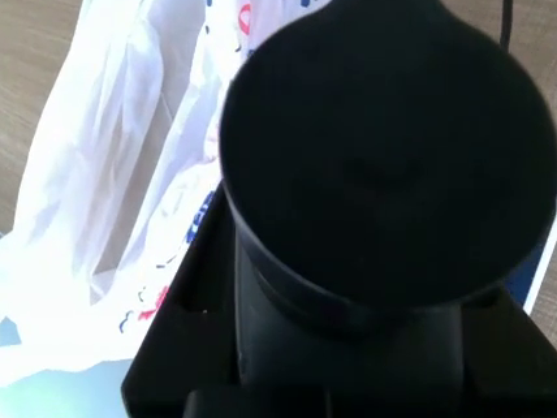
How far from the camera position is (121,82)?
0.32 metres

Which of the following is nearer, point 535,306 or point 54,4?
point 535,306

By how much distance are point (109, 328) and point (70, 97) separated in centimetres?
17.0

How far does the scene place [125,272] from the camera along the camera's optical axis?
10.20 inches

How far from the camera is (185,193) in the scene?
0.806 feet

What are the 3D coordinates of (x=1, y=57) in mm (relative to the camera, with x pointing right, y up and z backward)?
(-259, 142, -393)

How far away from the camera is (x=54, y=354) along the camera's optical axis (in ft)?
0.91

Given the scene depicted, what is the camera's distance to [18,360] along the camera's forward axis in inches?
10.40

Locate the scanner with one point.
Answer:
(552, 236)

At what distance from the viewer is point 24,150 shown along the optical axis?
1.198ft

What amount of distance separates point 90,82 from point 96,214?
98 millimetres

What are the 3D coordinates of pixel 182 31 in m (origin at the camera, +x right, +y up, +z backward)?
(-0.071, 0.132, -0.313)

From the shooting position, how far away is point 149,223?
0.26 metres

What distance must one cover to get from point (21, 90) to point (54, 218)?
0.483ft

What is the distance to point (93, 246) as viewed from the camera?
0.32m

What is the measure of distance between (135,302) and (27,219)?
0.347ft
